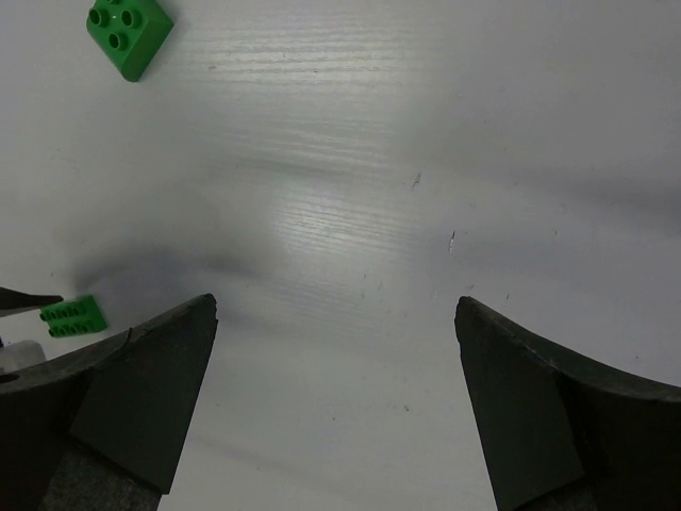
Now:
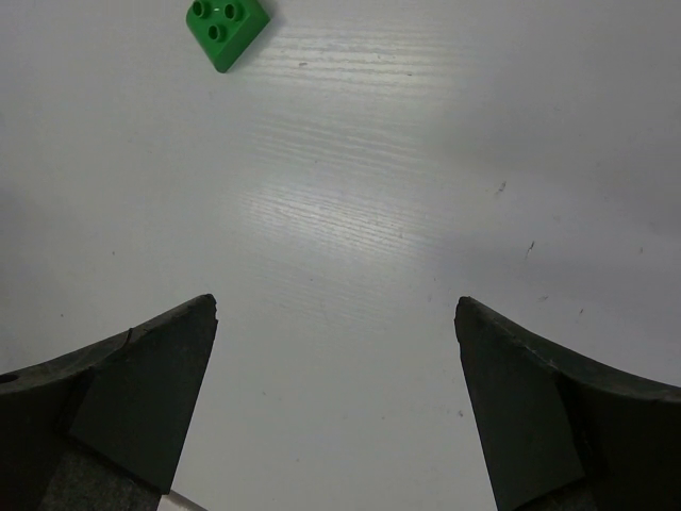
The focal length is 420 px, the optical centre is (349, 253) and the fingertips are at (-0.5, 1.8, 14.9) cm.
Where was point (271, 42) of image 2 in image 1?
[178, 46]
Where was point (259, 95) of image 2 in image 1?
[173, 102]
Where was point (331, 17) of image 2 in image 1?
[233, 18]
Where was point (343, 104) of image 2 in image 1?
[255, 106]
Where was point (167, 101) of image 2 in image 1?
[82, 114]
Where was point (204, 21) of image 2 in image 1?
[104, 30]
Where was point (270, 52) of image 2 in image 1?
[178, 57]
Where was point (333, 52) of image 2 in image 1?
[239, 54]
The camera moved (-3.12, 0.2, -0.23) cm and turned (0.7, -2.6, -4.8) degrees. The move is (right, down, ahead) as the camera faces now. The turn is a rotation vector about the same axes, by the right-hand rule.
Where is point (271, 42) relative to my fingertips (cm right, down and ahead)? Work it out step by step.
In image 1: (178, 46)
Lens distortion: small
With the camera's turn undone = (178, 46) rotated by (-0.7, 2.6, 4.8) degrees = (218, 43)
Shift in x = 218 - 271 = -53 px
Pixels from centre = 218 - 349 = -131 px
Depth = (focal length × move right - pixels from centre × move ahead) / shift = (420 × (-3.12) - (-131) × (-0.23)) / (-53) = (-1310.4 - 30.13) / (-53) = -1340.53 / (-53) = 25.3 cm
Right of the camera ≈ -4.7 cm
Down from the camera ≈ -12.9 cm
From the fingertips = (right, down, depth) - fingertips = (-4.7, -12.9, 25.3) - (-0.5, 1.8, 14.9) = (-4.2, -14.7, 10.4) cm
Between the fingers? no
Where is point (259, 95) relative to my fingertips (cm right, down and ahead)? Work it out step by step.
In image 1: (173, 102)
Lens distortion: small
With the camera's turn undone = (173, 102) rotated by (-0.7, 2.6, 4.8) degrees = (208, 97)
Shift in x = 208 - 259 = -51 px
Pixels from centre = 208 - 349 = -141 px
Depth = (focal length × move right - pixels from centre × move ahead) / shift = (420 × (-3.12) - (-141) × (-0.23)) / (-51) = (-1310.4 - 32.43) / (-51) = -1342.83 / (-51) = 26.3 cm
Right of the camera = (x - centre x) × depth / focal length = (259 - 349) × 26.3 / 420 = -5.6 cm
Down from the camera = (y - centre y) × depth / focal length = (95 - 253) × 26.3 / 420 = -9.9 cm
From the fingertips = (right, down, depth) - fingertips = (-5.6, -9.9, 26.3) - (-0.5, 1.8, 14.9) = (-5.1, -11.7, 11.4) cm
Between the fingers? no
